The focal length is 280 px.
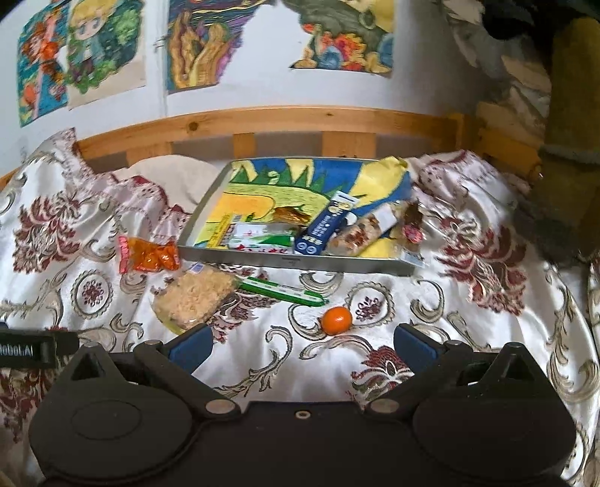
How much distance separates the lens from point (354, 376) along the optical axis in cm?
22.4

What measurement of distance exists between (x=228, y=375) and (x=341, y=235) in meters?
0.228

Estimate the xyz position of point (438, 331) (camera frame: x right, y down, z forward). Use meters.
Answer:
(0.142, 0.078, 0.264)

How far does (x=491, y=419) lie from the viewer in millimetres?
43

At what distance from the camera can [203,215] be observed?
472 mm

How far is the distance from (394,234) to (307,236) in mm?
127

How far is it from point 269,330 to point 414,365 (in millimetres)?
218

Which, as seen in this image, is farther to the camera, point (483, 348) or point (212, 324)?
point (212, 324)

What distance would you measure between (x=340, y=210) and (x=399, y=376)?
0.948ft

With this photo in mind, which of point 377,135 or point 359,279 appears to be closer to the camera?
point 359,279

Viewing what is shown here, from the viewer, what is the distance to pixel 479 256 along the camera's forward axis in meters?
0.346

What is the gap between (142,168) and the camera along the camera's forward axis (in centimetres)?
50.5

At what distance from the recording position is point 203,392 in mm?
60

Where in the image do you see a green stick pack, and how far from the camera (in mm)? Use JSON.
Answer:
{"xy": [281, 290], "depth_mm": 346}

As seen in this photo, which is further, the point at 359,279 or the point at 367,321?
the point at 359,279

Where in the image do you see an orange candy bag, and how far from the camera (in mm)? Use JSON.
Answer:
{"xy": [148, 255], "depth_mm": 390}

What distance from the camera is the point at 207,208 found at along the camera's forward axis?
485 millimetres

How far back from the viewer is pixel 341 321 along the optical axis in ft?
0.940

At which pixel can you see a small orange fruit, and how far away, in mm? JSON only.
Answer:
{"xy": [336, 320], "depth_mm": 287}

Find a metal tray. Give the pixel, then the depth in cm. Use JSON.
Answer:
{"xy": [293, 260], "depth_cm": 37.1}

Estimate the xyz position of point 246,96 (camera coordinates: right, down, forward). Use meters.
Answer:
(-0.127, -0.361, 0.546)
